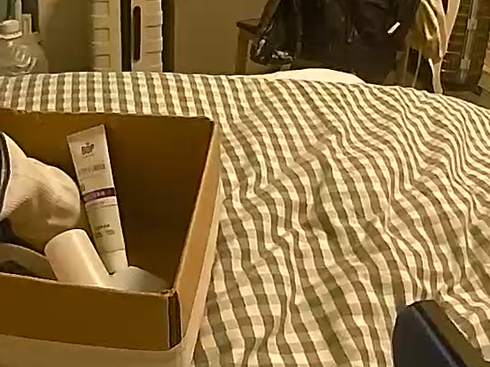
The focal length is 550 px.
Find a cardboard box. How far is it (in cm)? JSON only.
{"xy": [30, 314], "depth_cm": 28.3}
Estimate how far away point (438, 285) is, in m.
0.432
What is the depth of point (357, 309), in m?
0.392
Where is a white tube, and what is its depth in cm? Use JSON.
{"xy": [102, 189], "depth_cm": 42.5}
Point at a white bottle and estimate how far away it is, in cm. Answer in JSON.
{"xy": [78, 256], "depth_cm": 35.9}
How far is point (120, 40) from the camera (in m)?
2.097
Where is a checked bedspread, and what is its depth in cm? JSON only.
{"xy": [349, 220], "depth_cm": 48.3}
